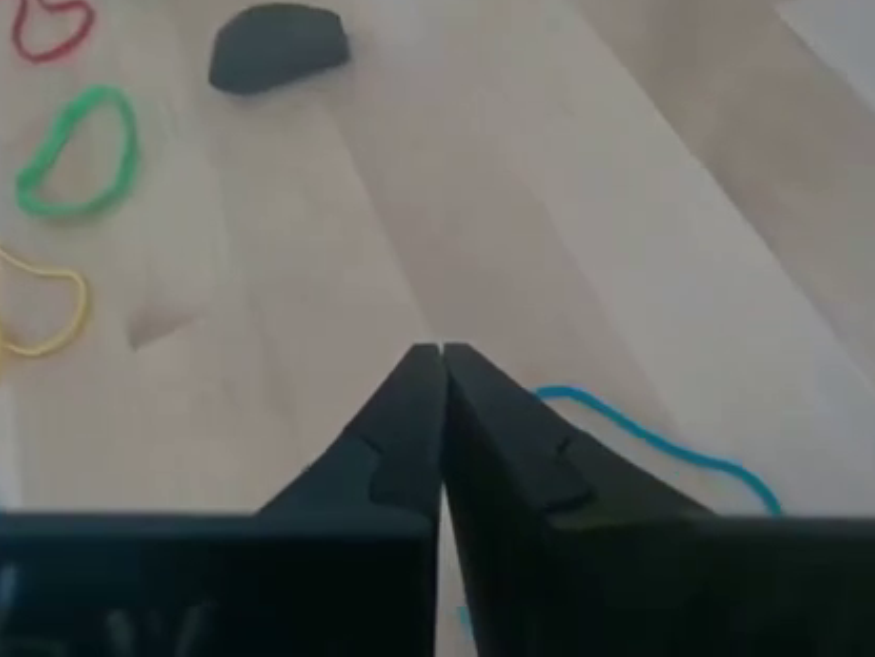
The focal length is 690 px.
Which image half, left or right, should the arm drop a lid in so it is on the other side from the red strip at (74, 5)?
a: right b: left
a

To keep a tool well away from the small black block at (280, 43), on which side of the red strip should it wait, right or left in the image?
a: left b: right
a

